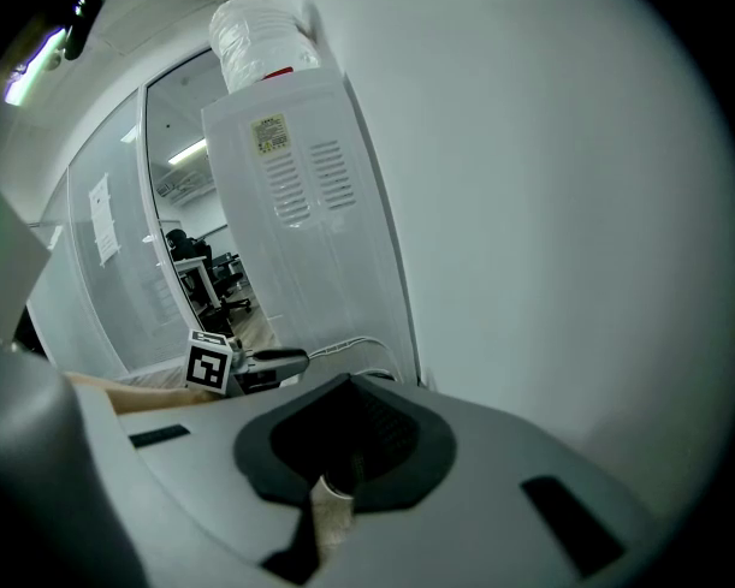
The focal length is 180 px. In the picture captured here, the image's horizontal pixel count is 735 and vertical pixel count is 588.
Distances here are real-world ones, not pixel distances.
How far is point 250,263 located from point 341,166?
22.9 centimetres

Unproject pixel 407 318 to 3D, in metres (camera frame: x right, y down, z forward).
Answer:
(0.085, 0.052, 0.385)

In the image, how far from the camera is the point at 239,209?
24.8cm

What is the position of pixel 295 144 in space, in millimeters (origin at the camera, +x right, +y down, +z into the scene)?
(-117, -248, 235)

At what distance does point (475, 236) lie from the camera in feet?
0.47

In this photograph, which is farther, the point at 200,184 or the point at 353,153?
the point at 200,184

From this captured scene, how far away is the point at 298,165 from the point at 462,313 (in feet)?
1.08

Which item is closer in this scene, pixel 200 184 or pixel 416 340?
pixel 416 340

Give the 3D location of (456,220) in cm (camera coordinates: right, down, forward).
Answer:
(8.7, -7.1, 16.0)

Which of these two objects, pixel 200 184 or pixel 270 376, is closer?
pixel 270 376

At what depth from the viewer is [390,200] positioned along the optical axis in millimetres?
289

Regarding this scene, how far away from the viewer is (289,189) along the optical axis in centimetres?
25.8

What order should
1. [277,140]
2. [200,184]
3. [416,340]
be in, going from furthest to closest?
[200,184], [416,340], [277,140]

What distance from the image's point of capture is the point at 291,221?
0.906 ft

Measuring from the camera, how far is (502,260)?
0.12m

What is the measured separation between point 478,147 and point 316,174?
0.814ft

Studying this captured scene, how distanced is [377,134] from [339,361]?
428mm

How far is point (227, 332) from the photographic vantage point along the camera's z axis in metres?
1.27

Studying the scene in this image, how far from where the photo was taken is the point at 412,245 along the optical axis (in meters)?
0.28

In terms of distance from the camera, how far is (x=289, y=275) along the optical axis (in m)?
0.30

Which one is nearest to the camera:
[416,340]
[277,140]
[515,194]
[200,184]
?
[515,194]

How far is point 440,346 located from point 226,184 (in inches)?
18.12

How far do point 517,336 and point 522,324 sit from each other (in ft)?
0.05
